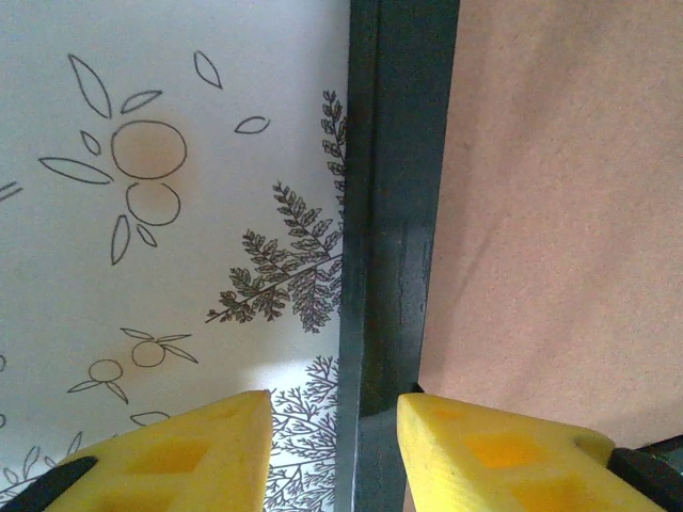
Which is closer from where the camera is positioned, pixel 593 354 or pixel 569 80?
pixel 569 80

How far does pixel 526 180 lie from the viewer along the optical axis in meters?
0.103

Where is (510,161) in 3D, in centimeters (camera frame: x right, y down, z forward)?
(4.0, -2.3, 10.0)

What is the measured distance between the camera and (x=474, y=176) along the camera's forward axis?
9.8 centimetres

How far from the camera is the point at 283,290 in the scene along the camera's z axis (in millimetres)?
95

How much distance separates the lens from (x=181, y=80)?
74mm

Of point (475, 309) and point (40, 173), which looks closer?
point (40, 173)

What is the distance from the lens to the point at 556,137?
10.2cm

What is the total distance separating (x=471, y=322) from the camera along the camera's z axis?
112mm

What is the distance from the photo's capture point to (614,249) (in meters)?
0.119

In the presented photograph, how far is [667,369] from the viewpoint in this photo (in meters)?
0.147

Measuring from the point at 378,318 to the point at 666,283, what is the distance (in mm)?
104

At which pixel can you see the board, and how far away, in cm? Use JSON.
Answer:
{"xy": [566, 213], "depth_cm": 11.0}

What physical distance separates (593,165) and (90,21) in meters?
0.115

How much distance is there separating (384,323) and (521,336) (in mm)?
51

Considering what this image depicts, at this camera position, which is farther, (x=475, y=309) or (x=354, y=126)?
(x=475, y=309)

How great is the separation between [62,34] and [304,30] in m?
0.040

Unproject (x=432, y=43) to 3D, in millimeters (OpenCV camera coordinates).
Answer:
(16, -38, 73)
